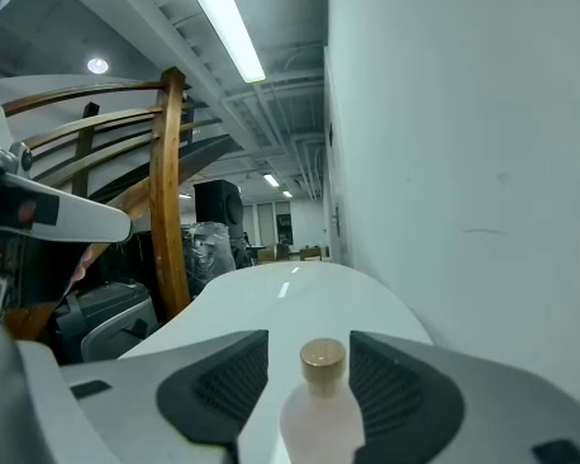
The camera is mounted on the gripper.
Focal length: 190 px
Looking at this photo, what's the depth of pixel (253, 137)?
Roughly 261 centimeters
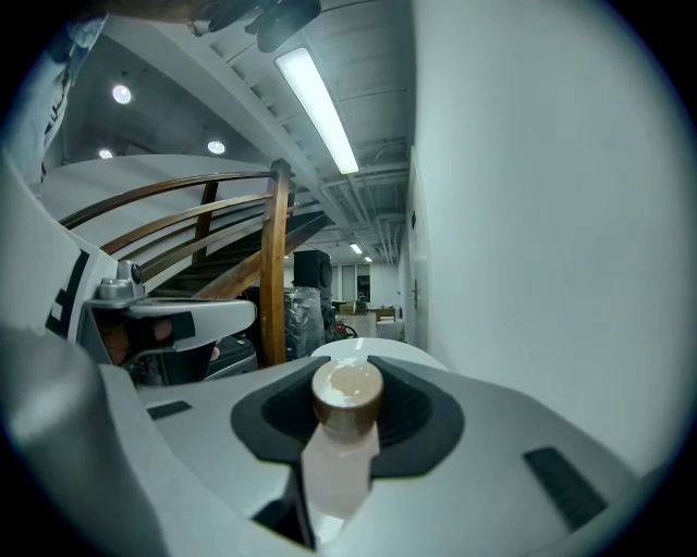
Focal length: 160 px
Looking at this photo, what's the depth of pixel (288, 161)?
Roughly 130 centimeters
